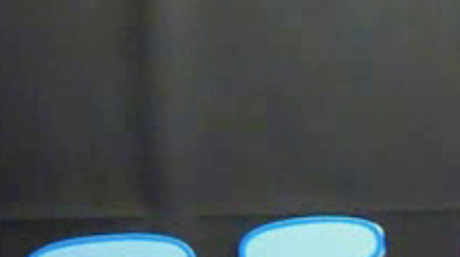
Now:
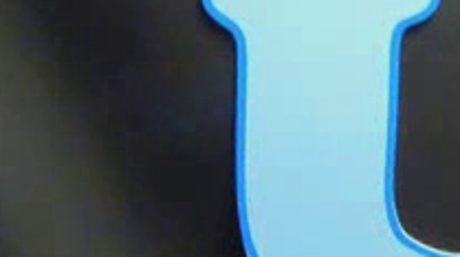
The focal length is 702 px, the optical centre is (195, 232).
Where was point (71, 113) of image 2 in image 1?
out of view
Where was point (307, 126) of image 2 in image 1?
out of view
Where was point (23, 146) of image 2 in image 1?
out of view
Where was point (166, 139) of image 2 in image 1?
out of view
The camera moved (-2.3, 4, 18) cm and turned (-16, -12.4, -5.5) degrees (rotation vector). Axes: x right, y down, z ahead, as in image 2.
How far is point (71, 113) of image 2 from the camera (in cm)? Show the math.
In image 1: out of view, so can't triangulate
Depth by eye ≈ 53.3 cm
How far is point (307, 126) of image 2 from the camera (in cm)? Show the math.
In image 1: out of view, so can't triangulate
Depth by eye ≈ 47.6 cm
